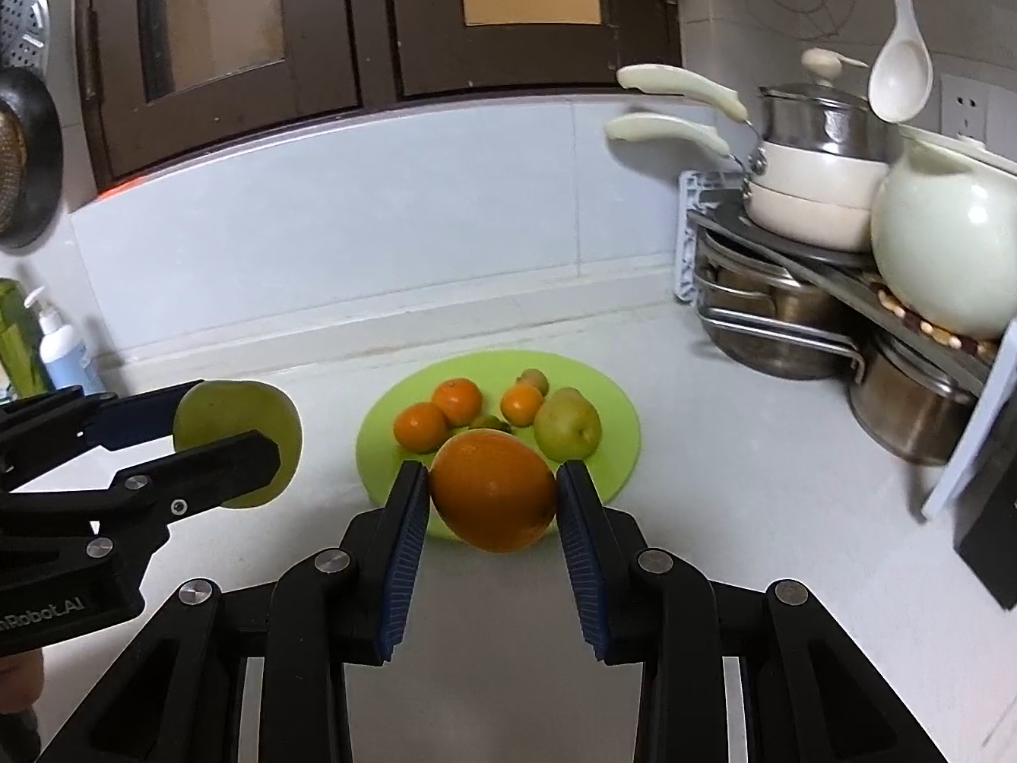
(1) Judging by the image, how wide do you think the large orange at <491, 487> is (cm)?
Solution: 3.4 centimeters
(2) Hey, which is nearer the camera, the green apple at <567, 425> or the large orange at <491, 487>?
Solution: the large orange
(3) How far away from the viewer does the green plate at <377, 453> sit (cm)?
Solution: 34.4 centimeters
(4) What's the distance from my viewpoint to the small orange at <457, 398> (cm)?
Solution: 36.6 centimeters
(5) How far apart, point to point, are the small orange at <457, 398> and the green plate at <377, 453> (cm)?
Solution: 7.6 centimeters
